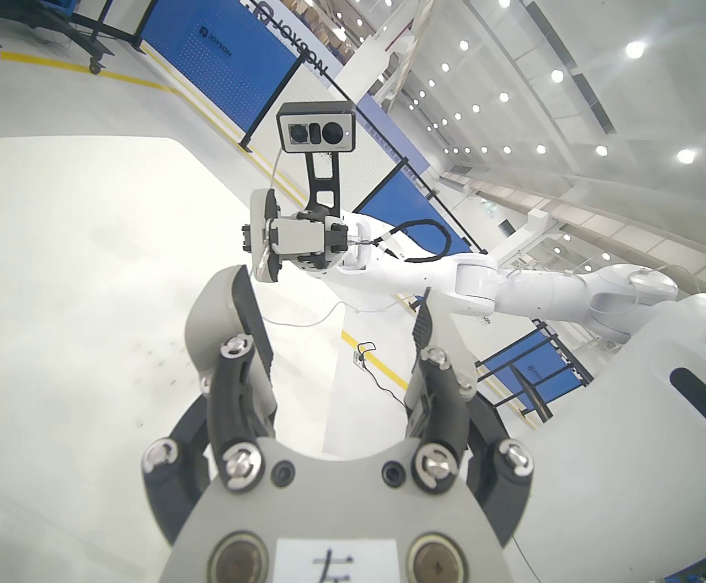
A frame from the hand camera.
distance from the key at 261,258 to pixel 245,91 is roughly 334cm
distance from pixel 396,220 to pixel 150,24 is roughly 331cm
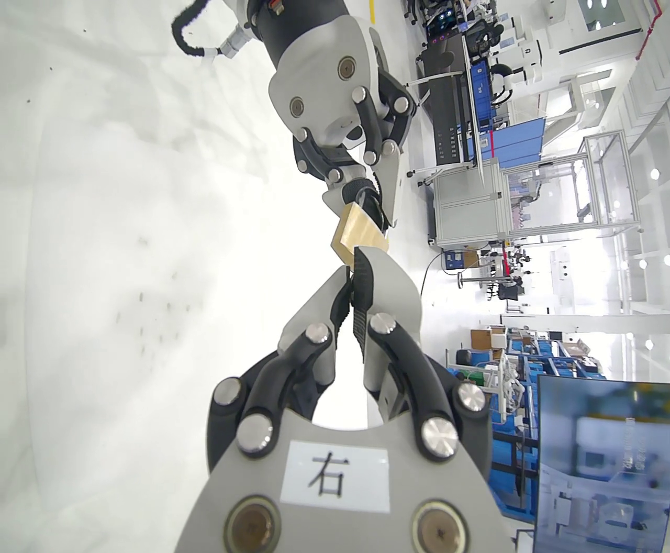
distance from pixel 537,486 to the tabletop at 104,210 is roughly 265cm
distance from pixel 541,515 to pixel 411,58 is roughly 494cm
